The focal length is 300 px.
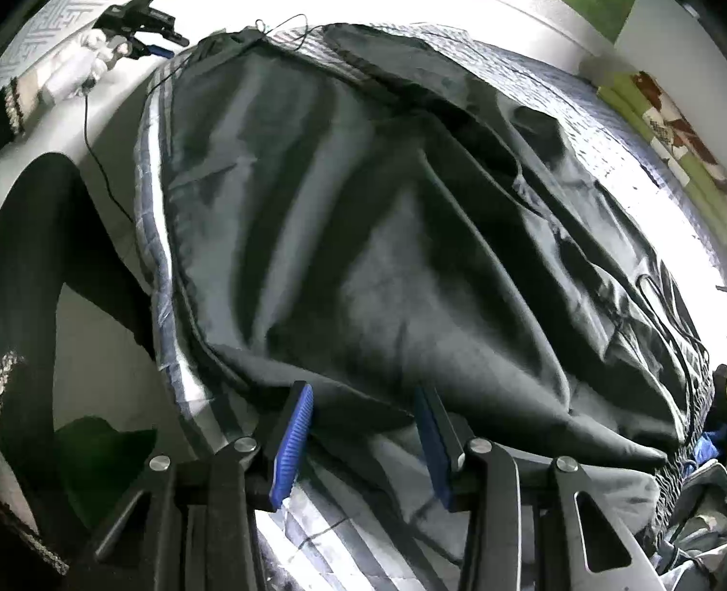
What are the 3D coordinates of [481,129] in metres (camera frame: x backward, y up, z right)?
(-0.205, 0.139, 0.097)

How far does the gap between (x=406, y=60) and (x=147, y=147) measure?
1.307 ft

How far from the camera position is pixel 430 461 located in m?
0.083

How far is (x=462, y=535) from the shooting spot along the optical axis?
9.8cm

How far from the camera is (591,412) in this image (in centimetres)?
12.9

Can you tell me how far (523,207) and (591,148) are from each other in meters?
0.379

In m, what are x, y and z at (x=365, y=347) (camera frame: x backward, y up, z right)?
(-0.140, -0.025, 0.001)

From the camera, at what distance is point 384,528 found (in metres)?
0.102

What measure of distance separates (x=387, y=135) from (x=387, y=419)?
0.223 m

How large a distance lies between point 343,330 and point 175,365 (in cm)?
8.7

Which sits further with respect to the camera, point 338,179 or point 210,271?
point 338,179

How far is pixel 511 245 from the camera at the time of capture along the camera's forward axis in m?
0.167

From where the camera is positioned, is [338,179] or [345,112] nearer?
[338,179]

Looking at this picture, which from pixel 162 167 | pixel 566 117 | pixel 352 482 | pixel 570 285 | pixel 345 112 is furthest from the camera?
pixel 566 117

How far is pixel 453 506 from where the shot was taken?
0.061m

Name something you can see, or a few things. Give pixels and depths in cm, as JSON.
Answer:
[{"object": "pants", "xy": [361, 229], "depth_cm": 17.7}]

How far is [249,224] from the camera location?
179mm

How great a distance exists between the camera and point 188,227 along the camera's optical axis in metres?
0.169
